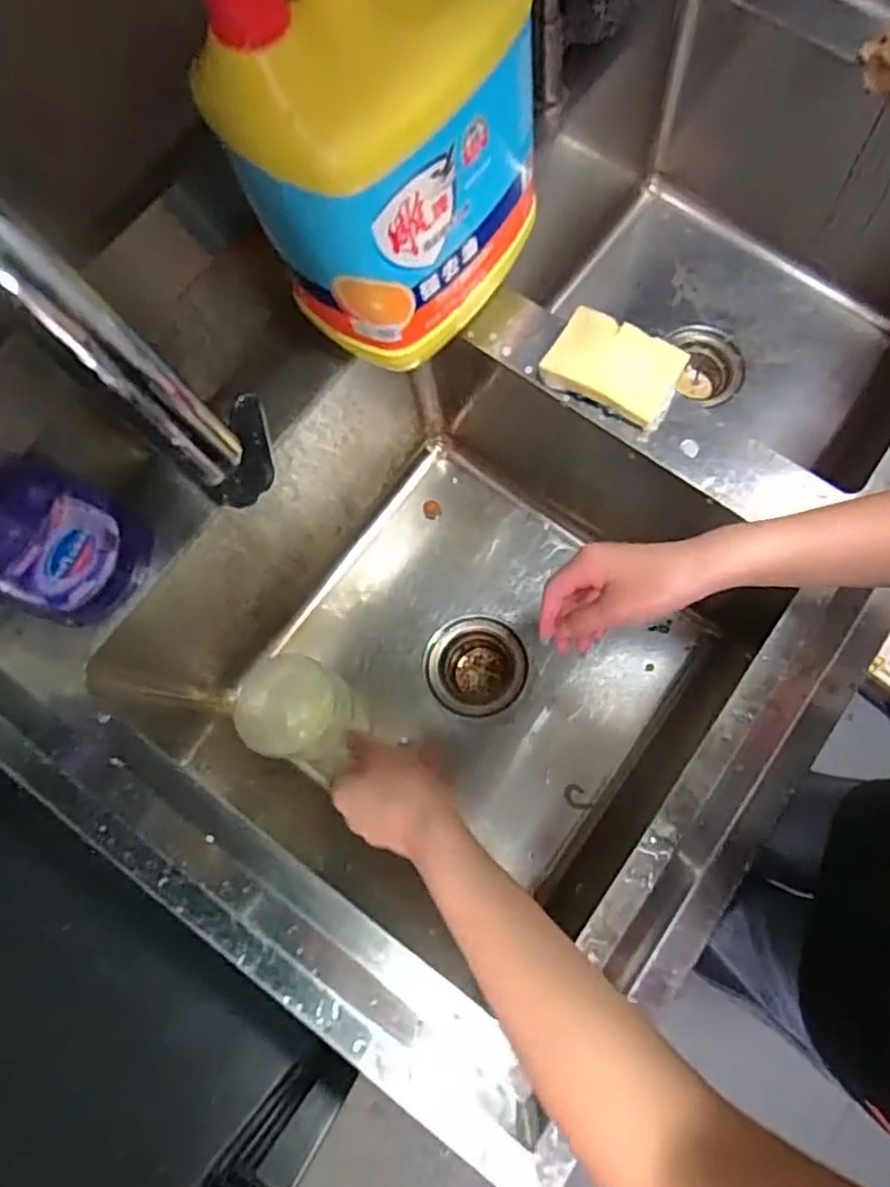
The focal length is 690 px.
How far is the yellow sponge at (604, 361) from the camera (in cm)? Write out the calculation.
Opposite edges: (554, 340), (674, 396)
Actual size ≈ 10.9 cm
Size in the image = √((674 − 554)² + (396 − 340)²) = 132 px
Distance = focal length × actual size / size in the image = 690 × 10.9 / 132 = 57.0 cm
